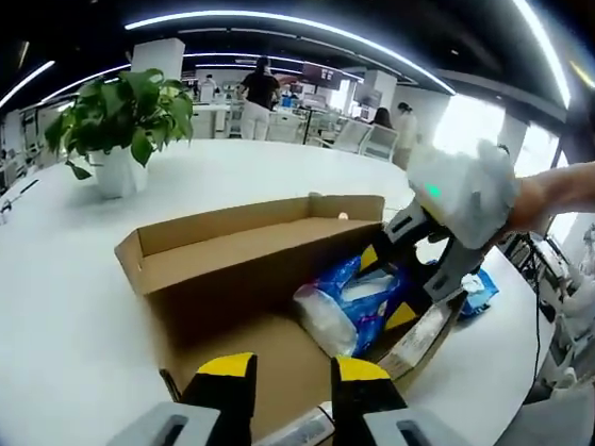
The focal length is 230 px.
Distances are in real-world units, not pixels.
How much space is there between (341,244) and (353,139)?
2262mm

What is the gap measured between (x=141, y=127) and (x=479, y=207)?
0.482m

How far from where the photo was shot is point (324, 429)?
0.376 feet

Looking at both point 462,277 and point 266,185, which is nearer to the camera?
point 462,277

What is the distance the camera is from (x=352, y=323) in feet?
0.641

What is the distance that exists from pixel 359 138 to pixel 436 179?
2.378 metres

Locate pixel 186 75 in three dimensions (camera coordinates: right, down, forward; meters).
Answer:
(-2.651, -3.762, 4.149)

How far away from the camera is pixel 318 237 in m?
0.229

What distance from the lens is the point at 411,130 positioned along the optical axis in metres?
2.811

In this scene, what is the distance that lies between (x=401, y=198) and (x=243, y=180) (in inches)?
19.40

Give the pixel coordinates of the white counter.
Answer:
(50, 295)

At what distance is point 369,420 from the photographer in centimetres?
4.6

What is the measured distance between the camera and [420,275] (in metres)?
0.236

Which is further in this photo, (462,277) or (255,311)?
(255,311)

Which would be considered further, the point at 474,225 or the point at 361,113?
the point at 361,113

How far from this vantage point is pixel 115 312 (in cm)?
18.6

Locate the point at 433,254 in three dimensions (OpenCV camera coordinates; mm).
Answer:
(299, 61, 423)

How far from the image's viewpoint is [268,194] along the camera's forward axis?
19.78 inches
